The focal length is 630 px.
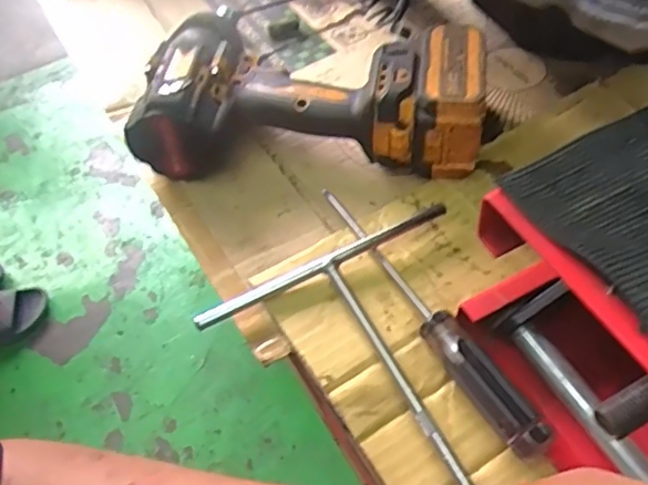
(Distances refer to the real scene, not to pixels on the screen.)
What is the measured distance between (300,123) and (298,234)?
91mm

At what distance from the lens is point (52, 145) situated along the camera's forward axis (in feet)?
5.563

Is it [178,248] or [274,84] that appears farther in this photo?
[178,248]

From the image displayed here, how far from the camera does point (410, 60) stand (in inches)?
19.17

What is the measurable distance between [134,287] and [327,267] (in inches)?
40.01

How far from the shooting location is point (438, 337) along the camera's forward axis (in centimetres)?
40.8

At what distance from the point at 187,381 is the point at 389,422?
88.7 centimetres

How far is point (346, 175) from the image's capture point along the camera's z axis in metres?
0.524

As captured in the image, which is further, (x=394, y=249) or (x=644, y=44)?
(x=394, y=249)

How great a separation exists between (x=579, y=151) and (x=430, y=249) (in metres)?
0.168

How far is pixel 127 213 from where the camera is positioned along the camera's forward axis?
154.8 cm

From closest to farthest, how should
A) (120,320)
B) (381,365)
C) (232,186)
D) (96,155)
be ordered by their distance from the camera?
(381,365), (232,186), (120,320), (96,155)

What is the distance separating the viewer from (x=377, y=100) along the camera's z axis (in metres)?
0.465

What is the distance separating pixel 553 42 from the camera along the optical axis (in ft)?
1.993

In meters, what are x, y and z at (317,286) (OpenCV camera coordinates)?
(-0.005, 0.031, 0.444)

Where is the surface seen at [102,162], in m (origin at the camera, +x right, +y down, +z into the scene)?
(-0.570, -0.206, 1.620)

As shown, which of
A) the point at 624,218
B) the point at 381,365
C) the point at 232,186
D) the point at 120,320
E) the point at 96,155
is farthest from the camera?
the point at 96,155

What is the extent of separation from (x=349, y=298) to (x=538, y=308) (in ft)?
0.402

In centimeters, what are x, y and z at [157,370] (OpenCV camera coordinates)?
(-32.4, 24.9, 123.2)

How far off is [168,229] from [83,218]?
0.214 metres

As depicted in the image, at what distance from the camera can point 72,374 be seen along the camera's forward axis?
4.168 ft

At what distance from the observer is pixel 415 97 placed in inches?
18.15

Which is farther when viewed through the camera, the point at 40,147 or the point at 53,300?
the point at 40,147
